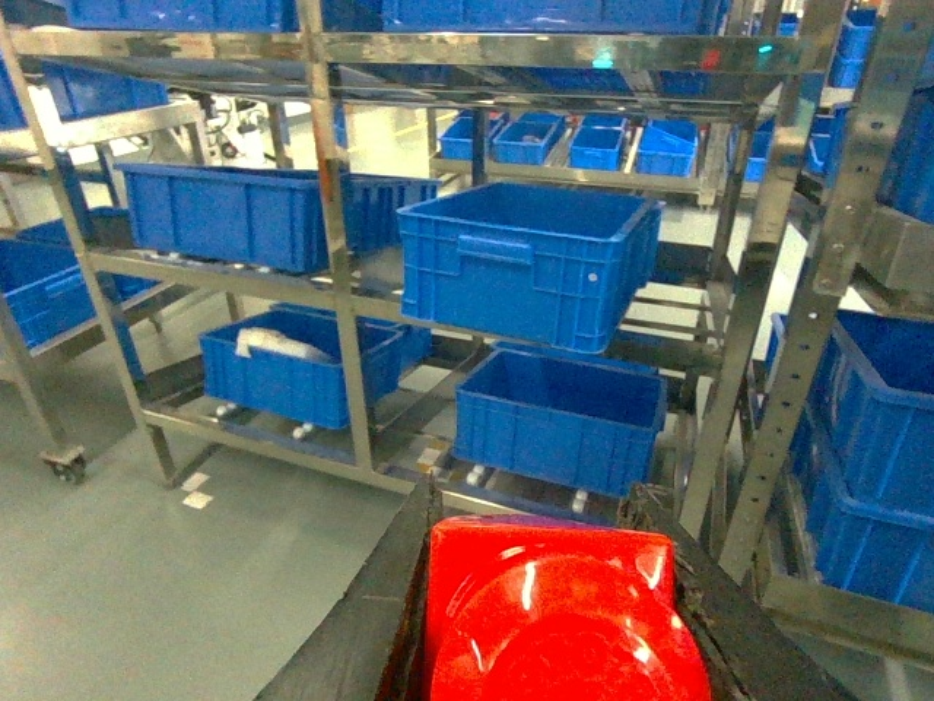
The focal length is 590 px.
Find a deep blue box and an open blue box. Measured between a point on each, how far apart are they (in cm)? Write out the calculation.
Deep blue box: at (526, 262), depth ≈ 77.3 cm
Open blue box: at (562, 416), depth ≈ 116.2 cm
Offset across the image ≈ 26.1 cm
Depth offset = 116.2 − 77.3 = 38.9 cm
Straight-line distance = √(offset across the image² + depth offset²) = √(26.1² + 38.9²) = 46.8 cm
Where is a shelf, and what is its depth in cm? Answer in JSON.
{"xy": [337, 219], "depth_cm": 96.5}
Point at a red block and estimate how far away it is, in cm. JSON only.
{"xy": [553, 615], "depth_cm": 6.5}
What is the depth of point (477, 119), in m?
1.541
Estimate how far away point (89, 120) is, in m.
1.457
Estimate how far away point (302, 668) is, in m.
0.060
